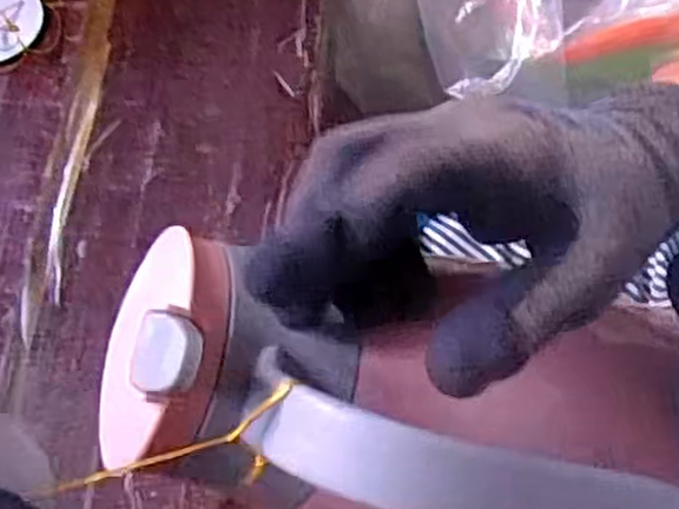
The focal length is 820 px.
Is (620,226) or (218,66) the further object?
(218,66)

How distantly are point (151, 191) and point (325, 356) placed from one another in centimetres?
17.9

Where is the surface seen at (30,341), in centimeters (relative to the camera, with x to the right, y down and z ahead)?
(-14.8, 4.1, 39.4)

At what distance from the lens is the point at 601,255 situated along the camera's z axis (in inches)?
9.86

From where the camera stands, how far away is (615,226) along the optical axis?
0.833 ft

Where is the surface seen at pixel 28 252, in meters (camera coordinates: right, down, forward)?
(-0.154, -0.001, 0.408)

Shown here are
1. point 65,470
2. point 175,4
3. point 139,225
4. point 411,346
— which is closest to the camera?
point 411,346

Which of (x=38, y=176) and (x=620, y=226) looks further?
(x=38, y=176)

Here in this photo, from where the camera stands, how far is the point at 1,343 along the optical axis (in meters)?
0.392

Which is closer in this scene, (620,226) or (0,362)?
(620,226)

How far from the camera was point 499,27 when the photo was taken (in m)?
0.493

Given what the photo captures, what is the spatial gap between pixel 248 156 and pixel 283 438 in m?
0.213

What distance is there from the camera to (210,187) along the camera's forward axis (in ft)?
1.353

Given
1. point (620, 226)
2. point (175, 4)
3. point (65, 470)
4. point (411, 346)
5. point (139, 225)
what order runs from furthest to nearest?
point (175, 4) > point (139, 225) > point (65, 470) > point (411, 346) > point (620, 226)

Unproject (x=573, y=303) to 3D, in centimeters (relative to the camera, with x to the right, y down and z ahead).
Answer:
(7.0, 1.5, 24.7)

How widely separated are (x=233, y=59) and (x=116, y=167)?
8.7 cm

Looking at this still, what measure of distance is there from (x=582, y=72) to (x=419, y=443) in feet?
1.070

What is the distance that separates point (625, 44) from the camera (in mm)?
471

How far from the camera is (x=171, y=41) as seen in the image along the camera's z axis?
455 mm

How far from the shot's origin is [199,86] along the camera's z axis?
0.440 meters

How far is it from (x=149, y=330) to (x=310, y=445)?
0.217 feet

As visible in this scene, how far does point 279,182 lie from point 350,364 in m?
0.158

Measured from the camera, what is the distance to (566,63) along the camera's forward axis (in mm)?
477
